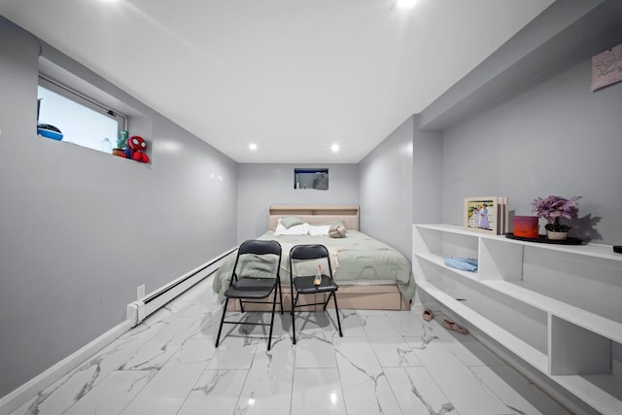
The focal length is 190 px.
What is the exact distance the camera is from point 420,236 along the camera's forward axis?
218 centimetres

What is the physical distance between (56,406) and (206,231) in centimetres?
230

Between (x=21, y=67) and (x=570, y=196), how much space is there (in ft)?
11.7

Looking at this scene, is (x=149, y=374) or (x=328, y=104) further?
(x=328, y=104)

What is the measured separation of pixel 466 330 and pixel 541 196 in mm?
1351

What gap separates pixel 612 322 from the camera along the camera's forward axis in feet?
2.99

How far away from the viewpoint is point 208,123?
257 centimetres

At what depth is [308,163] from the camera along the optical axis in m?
4.57

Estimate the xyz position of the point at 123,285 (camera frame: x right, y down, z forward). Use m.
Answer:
(-1.81, 0.75, 1.86)

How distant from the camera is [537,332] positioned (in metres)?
1.31

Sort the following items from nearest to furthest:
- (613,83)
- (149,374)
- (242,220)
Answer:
(613,83) → (149,374) → (242,220)

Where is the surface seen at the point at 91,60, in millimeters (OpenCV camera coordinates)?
(-1704, -1141, 1491)

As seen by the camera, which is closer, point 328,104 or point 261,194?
point 328,104

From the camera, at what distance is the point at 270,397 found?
123cm

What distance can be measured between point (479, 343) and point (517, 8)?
241cm

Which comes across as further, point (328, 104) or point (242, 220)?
point (242, 220)

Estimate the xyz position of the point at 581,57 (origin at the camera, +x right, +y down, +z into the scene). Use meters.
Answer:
(1.62, -0.90, 1.15)

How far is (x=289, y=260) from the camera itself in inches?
81.4

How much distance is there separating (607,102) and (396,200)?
177 cm

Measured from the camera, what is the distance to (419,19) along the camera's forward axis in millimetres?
1123

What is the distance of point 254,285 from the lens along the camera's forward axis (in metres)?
1.87

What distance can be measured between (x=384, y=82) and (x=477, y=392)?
2404 mm

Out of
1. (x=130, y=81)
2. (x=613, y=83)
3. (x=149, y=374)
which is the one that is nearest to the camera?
(x=613, y=83)
